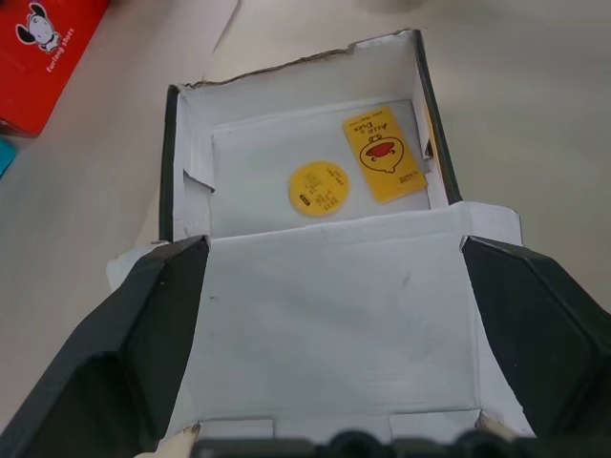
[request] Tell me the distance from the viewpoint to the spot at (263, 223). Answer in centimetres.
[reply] 26.7 centimetres.
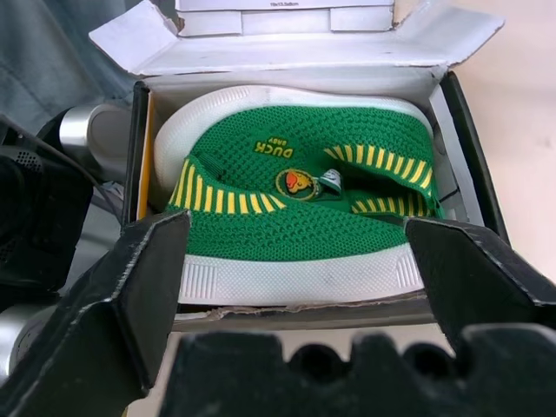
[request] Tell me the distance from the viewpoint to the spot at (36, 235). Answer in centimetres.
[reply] 32.0 centimetres.
